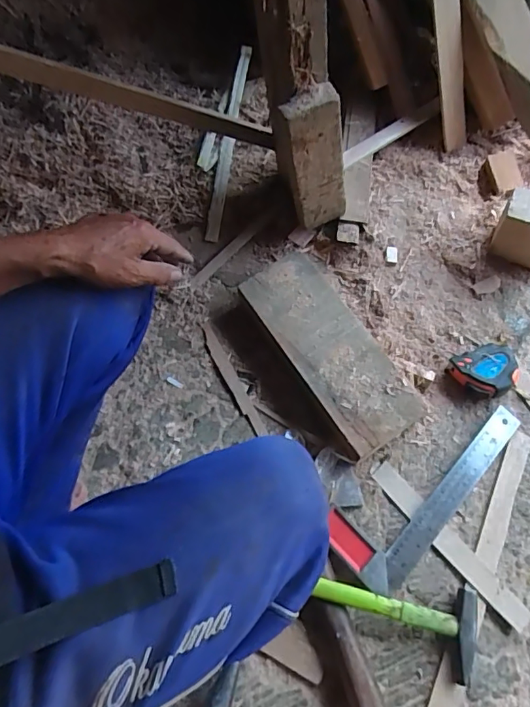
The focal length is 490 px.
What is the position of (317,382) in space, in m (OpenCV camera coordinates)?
(0.073, 0.038, 0.684)

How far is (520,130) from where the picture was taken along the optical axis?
854 mm

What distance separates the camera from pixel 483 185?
83.6 cm

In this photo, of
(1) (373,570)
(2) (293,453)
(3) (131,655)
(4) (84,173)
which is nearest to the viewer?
(3) (131,655)

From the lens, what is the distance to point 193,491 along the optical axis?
1.450ft

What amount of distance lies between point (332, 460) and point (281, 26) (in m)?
0.530

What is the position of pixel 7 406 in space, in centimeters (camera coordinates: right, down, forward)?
(-24.1, 4.7, 48.8)

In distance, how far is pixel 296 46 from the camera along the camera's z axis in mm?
532

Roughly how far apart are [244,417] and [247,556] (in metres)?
0.323

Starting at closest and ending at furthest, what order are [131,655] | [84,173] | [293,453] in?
[131,655]
[293,453]
[84,173]

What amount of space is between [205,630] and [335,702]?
0.276 m

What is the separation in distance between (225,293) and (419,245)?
340 millimetres

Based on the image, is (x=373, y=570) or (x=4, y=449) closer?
(x=4, y=449)

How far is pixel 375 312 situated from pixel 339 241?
13.2 cm

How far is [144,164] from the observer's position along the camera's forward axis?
2.848 feet

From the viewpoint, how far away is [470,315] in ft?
2.500

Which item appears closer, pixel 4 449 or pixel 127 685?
pixel 127 685

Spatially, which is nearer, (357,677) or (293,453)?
(293,453)

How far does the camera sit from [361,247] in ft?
2.633

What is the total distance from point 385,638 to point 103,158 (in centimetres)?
82.8

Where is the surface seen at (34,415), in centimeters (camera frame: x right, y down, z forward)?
(-22.2, 5.7, 50.1)

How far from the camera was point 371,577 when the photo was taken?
0.620 m

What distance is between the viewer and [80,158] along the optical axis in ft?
2.740
